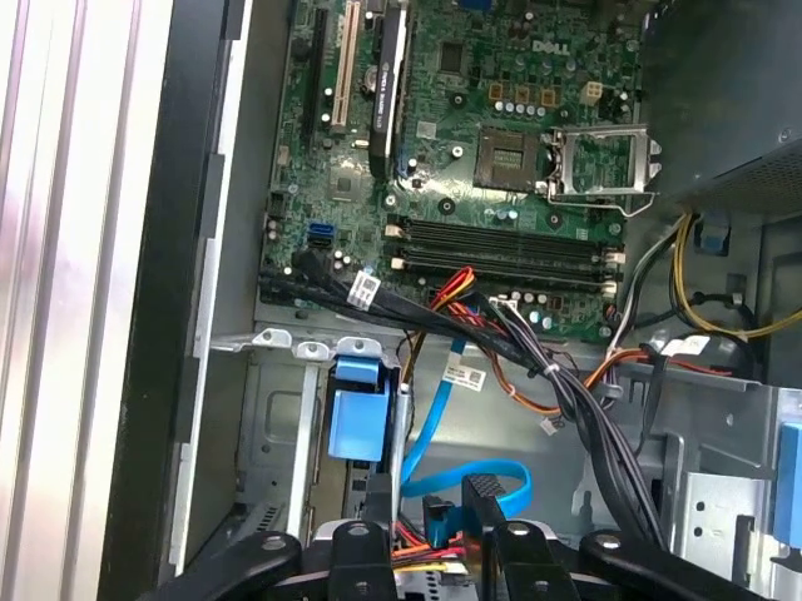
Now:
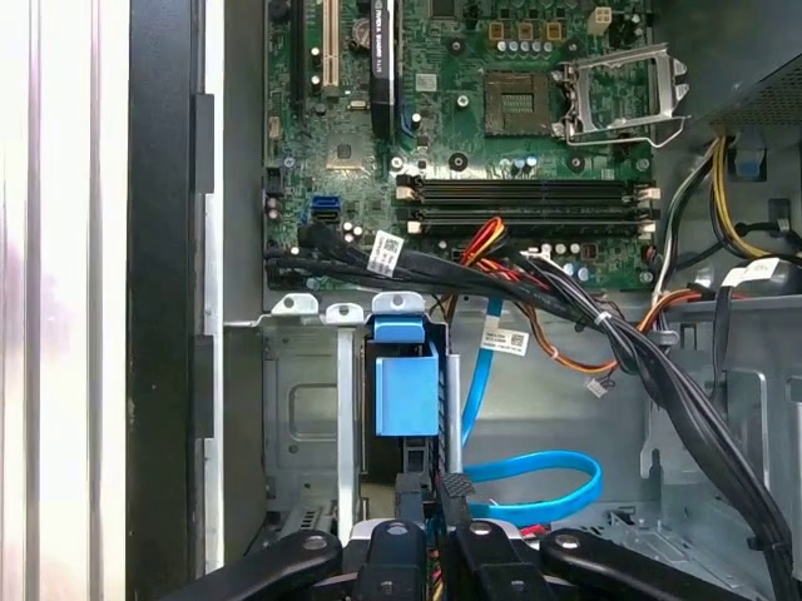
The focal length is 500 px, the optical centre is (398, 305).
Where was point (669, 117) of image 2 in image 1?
[641, 191]
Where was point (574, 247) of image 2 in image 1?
[541, 297]
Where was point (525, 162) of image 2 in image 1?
[507, 214]
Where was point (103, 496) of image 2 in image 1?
[87, 470]
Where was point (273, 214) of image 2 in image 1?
[272, 235]
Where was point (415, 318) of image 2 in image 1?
[373, 361]
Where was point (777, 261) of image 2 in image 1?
[708, 339]
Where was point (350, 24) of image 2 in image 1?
[364, 69]
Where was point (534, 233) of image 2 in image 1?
[507, 280]
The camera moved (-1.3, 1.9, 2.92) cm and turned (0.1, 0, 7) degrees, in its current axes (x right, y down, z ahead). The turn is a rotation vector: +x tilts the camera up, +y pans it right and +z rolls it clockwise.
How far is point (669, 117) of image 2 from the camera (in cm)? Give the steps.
Same point in image 1: (641, 191)
Lens distortion: small
Corrected for the turn = (641, 191) rotated by (-0.1, 0, -7) degrees = (625, 163)
Shift in y = 163 - 117 = 46 px
Pixels from centre = 163 - 305 = -142 px
Depth = (focal length * move down - pixels from centre * move ahead) / shift = (500 * 1.9 - (-142) * 2.92) / 46 = (950 - (-414.64)) / 46 = 1364.64 / 46 = 29.7 cm
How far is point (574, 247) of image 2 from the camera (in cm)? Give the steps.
Same point in image 1: (541, 297)
Lens distortion: small
Corrected for the turn = (541, 297) rotated by (-0.1, 0, -7) degrees = (539, 281)
Shift in x = 539 - 574 = -35 px
Pixels from centre = 539 - 398 = 141 px
Depth = (focal length * move right - pixels from centre * move ahead) / shift = (500 * (-1.3) - 141 * 2.92) / (-35) = (-650 - 411.72) / (-35) = -1061.72 / (-35) = 30.3 cm
